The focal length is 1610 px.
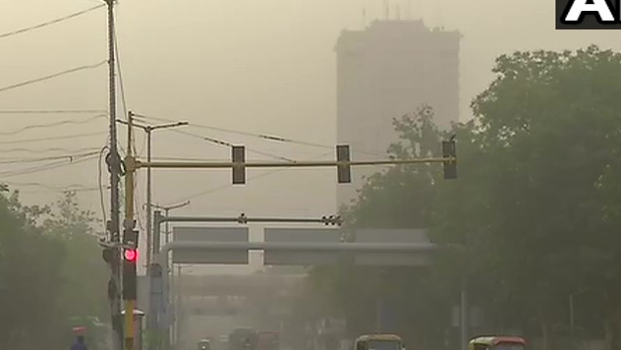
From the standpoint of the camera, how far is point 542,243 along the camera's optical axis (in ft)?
241

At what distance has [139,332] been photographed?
184 ft

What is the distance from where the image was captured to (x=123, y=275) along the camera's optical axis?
144 feet

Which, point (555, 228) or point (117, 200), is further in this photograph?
point (555, 228)

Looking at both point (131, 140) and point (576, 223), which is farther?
point (576, 223)

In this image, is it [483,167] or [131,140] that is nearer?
[131,140]

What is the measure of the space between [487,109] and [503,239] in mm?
7226

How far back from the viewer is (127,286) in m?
43.7

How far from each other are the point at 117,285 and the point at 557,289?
37125 millimetres

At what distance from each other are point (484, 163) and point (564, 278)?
25.1 feet

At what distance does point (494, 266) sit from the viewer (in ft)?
256

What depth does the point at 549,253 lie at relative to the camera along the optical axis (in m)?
73.4

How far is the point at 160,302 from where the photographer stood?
73.4m

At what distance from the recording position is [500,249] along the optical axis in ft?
249

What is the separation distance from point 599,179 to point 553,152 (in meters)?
6.53

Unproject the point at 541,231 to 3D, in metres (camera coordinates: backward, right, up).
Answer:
(-72.61, 10.39, -2.54)

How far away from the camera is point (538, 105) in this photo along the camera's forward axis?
74.0m

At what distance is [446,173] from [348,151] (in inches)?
101

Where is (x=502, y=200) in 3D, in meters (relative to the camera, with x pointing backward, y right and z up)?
(-74.02, 8.80, -1.15)

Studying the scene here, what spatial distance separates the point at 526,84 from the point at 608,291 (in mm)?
10468

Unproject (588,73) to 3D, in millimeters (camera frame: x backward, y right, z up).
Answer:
(-73939, 12656, 4635)
